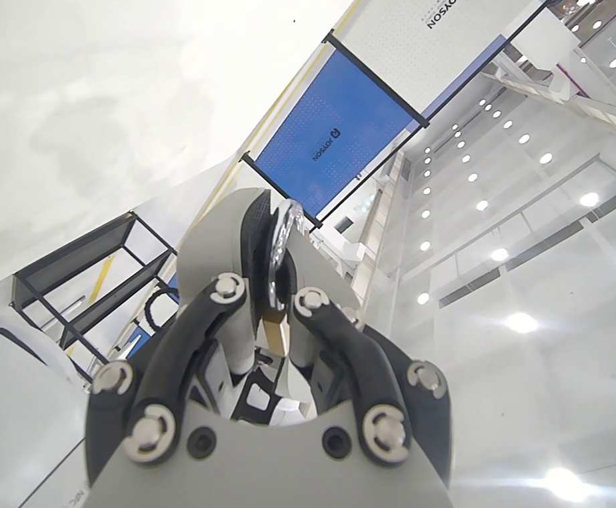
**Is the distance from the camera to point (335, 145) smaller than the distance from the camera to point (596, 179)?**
Yes.

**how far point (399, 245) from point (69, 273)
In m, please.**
Approximately 10.68 m.

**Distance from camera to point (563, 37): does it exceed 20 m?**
No.

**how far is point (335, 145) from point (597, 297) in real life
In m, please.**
Approximately 7.99 m.

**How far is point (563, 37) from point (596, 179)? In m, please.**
Approximately 4.14 m.

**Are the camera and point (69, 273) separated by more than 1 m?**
Yes.

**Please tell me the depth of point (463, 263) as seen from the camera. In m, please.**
Approximately 9.99 m.

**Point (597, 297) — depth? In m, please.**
Approximately 7.59 m.

